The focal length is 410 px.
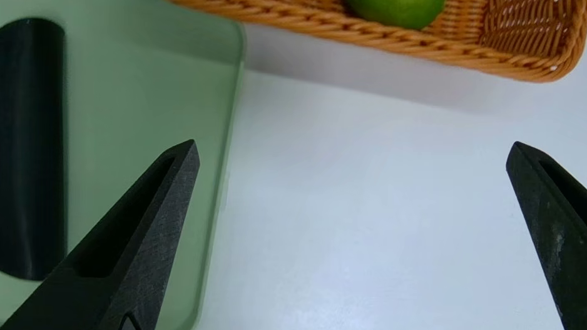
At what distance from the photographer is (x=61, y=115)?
0.301 meters

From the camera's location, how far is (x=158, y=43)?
0.324 m

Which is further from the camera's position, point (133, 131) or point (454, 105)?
point (454, 105)

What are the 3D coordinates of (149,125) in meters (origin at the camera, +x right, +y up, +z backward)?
(-0.111, 0.030, -0.319)

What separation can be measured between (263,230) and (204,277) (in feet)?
0.187

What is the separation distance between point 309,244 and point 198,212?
91 mm

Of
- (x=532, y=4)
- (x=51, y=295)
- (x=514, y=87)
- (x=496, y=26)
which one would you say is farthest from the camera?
(x=514, y=87)

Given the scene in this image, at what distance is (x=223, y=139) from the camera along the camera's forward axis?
0.325m

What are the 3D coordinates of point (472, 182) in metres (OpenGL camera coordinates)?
(0.156, -0.015, -0.345)

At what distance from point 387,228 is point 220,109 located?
0.167 meters

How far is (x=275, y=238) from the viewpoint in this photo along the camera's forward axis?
32.5cm

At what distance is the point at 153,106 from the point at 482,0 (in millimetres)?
290

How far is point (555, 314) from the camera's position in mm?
345

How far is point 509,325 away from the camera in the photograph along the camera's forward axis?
0.340 metres

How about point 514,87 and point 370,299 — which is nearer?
point 370,299

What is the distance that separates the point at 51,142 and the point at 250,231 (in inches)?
6.03

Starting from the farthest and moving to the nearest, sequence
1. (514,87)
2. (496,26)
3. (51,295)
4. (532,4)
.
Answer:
1. (514,87)
2. (496,26)
3. (532,4)
4. (51,295)

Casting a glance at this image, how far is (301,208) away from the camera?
32.8 cm

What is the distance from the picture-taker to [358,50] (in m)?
0.342

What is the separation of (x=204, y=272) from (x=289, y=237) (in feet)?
0.230

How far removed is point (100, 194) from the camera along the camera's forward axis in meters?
0.313

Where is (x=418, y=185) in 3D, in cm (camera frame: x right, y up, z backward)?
(10.6, -1.8, -34.0)

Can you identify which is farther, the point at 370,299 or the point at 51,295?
the point at 370,299
